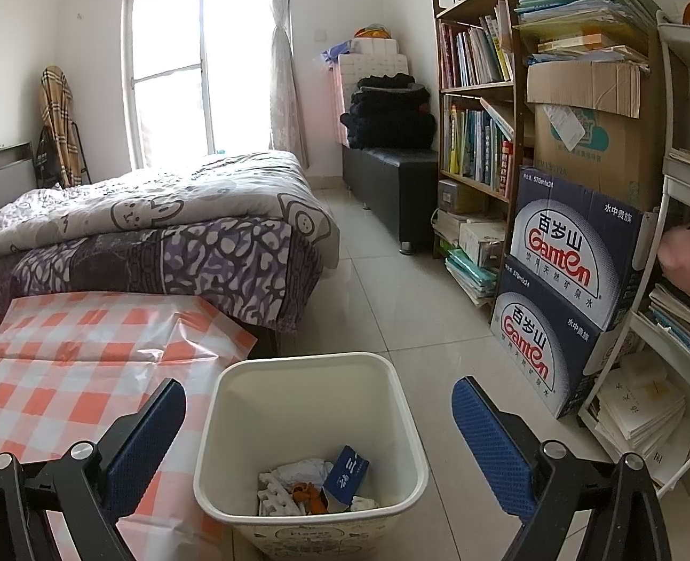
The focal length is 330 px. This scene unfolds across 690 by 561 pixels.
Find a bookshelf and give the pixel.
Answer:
(475, 117)

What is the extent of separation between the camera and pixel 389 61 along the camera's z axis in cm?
178.9

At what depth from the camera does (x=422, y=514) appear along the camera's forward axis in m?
0.437

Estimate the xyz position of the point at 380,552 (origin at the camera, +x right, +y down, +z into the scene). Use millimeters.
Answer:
(65, 417, 377)

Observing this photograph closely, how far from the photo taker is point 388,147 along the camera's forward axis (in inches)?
66.96

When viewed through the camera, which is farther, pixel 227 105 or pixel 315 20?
pixel 227 105

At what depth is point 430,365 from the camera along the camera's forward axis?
77.7 cm

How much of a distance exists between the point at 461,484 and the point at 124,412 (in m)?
0.552

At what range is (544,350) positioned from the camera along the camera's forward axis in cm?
63.9

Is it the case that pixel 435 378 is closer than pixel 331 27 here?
Yes

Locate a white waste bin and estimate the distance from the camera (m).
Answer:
(406, 412), 0.335 m

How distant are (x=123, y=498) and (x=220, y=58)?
2.897 meters

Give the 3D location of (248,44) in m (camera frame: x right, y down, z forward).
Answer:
(-0.725, -1.909, 2.067)

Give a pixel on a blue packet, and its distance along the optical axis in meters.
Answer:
(347,476), 0.450 meters

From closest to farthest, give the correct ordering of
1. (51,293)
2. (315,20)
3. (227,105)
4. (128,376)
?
(128,376), (51,293), (315,20), (227,105)

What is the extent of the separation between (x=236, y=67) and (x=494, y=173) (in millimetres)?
2305

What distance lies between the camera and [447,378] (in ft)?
2.408

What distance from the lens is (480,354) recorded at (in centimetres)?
80.6

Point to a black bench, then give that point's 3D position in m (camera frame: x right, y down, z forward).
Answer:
[395,187], at (0.201, -0.366, 1.250)

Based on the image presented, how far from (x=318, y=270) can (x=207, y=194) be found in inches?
12.30

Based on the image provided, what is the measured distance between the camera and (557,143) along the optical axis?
21.72 inches
